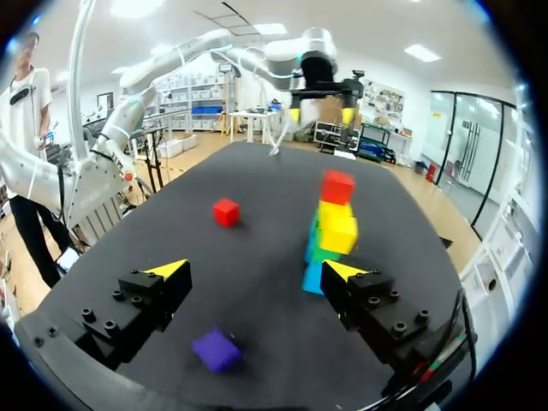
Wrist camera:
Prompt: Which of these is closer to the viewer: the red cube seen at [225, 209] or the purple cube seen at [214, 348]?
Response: the purple cube

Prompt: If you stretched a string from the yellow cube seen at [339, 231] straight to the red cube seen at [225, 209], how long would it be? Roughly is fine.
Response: around 18 centimetres

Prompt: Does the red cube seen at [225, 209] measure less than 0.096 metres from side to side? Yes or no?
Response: yes

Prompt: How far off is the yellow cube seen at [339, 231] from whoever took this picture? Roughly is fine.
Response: around 16 centimetres

